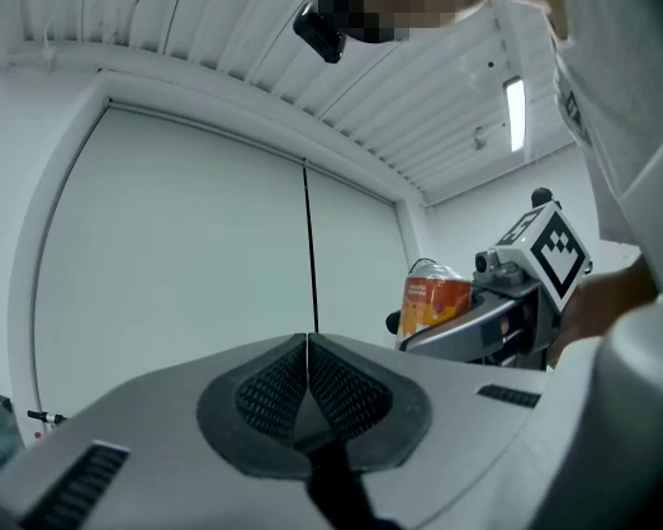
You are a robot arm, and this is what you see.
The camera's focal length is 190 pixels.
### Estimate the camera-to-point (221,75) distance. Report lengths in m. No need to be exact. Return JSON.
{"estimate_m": 0.8}

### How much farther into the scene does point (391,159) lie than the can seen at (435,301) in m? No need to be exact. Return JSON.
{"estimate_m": 2.0}

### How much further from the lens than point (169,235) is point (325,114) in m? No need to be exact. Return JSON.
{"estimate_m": 0.6}

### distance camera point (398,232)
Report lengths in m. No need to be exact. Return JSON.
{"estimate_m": 2.5}

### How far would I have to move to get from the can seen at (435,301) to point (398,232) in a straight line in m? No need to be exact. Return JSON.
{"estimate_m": 2.5}

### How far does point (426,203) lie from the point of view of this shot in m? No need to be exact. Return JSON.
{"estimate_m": 2.9}

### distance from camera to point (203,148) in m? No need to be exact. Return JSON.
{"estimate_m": 1.0}

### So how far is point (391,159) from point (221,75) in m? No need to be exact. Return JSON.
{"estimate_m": 2.0}

